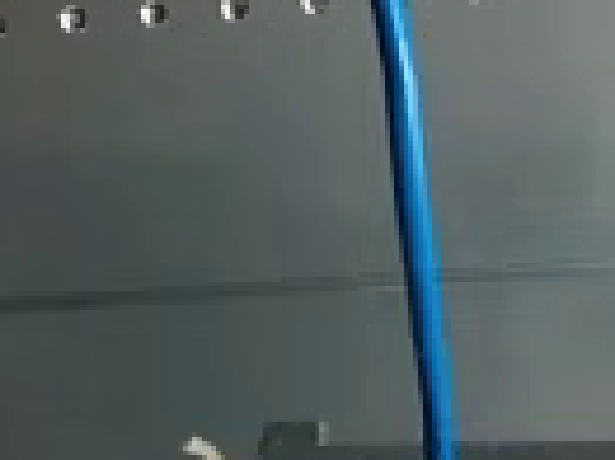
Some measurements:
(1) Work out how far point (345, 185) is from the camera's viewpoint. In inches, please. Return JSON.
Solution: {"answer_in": 14.0}
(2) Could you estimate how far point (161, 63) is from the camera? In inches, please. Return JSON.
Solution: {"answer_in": 14.1}
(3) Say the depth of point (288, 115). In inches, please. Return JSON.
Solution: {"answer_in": 14.0}
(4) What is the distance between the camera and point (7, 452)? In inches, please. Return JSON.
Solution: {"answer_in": 15.0}
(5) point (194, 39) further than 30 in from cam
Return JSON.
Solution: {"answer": false}
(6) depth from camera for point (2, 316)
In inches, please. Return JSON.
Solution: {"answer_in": 14.8}
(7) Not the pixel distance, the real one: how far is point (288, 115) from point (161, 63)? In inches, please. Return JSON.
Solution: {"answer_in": 1.3}
